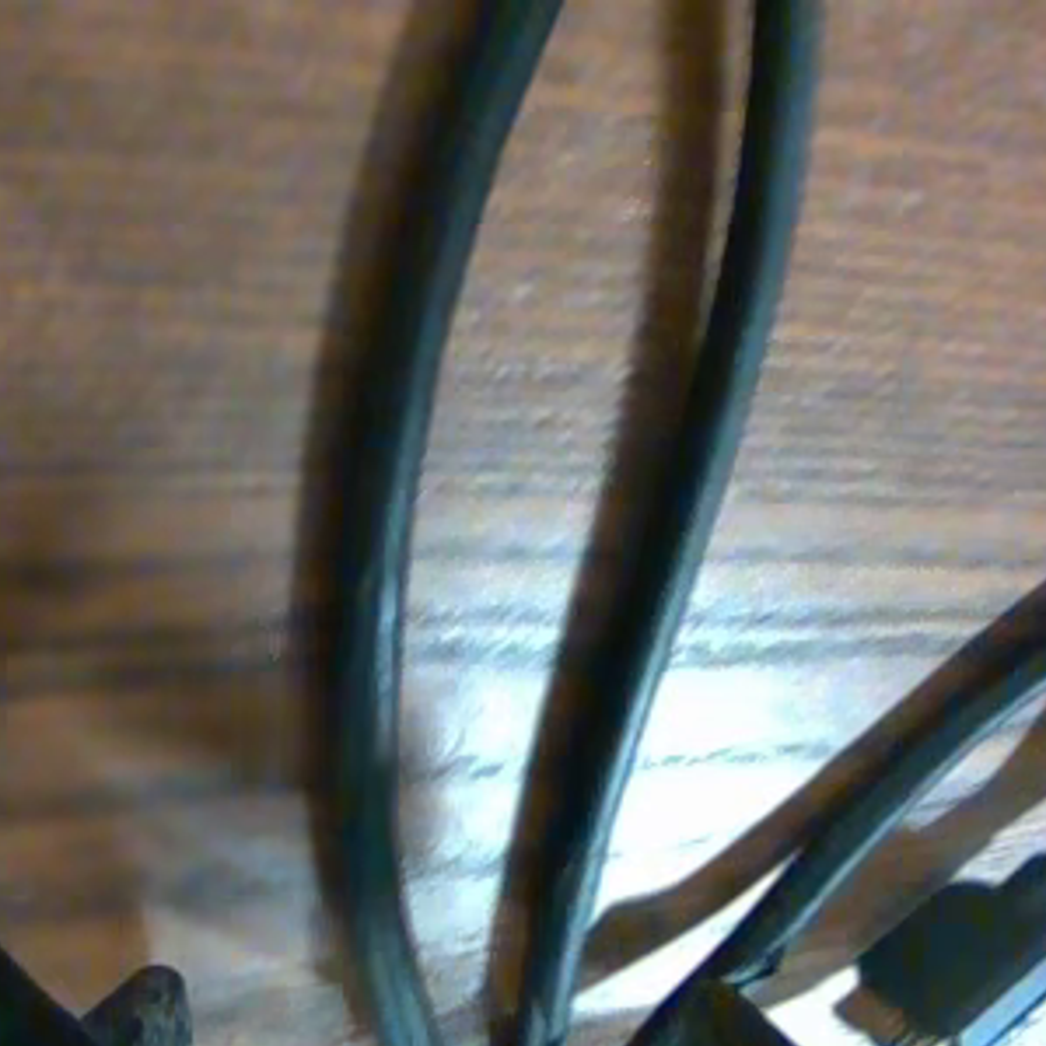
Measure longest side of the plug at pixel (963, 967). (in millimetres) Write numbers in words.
twenty-five millimetres
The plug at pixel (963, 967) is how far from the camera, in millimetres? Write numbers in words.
one hundred thirty-two millimetres
